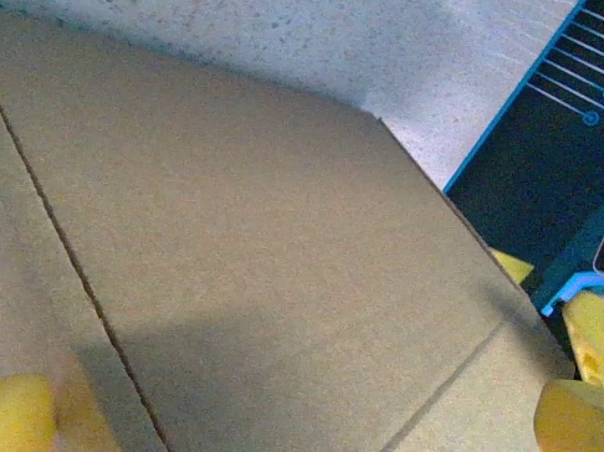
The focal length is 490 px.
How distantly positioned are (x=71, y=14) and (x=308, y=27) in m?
0.13

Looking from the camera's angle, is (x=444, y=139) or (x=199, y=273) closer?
(x=199, y=273)

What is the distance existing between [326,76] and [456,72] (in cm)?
20.4

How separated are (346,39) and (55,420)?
0.872 feet

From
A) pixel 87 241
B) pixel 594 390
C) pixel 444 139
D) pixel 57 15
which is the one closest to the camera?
pixel 594 390

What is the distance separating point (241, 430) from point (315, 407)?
0.02 metres

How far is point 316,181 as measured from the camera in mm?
205

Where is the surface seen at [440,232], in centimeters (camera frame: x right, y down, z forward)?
(7.7, 0.4, 27.0)

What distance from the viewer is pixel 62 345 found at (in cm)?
8.7

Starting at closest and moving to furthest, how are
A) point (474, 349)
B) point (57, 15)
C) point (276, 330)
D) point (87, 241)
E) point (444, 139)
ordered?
1. point (87, 241)
2. point (276, 330)
3. point (57, 15)
4. point (474, 349)
5. point (444, 139)

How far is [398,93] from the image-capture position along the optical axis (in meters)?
0.40

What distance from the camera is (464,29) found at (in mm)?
410

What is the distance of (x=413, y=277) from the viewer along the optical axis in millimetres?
203

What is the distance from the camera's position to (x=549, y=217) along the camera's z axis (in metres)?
0.67

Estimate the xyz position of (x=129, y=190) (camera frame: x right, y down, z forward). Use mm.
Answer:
(-45, -9, 124)

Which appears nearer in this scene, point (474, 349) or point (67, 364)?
point (67, 364)

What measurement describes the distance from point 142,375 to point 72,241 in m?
0.03

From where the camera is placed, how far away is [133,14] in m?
0.18

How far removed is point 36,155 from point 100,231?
2.5 centimetres

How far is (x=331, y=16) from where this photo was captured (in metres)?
0.27

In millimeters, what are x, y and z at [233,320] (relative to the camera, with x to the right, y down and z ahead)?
(-17, 23, 116)

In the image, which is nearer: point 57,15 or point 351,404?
point 351,404

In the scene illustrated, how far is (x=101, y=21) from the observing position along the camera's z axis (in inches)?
6.96
